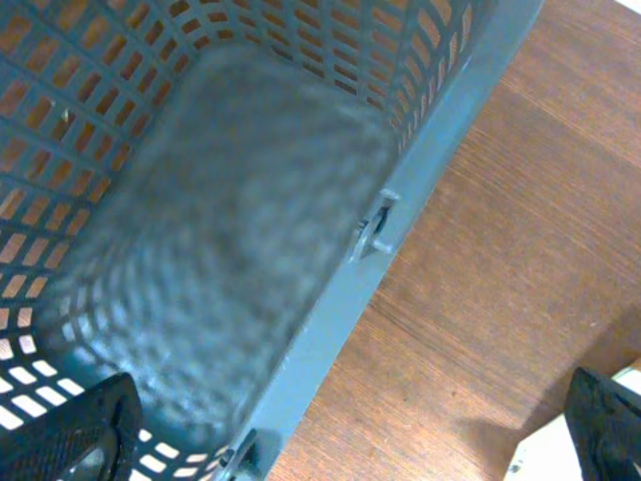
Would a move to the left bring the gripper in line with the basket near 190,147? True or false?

True

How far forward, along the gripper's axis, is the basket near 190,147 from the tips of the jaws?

About 13.8 in

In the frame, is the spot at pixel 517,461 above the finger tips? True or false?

False

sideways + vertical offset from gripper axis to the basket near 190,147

Left 6.5 in, down 1.3 in

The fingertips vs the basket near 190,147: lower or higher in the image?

Lower

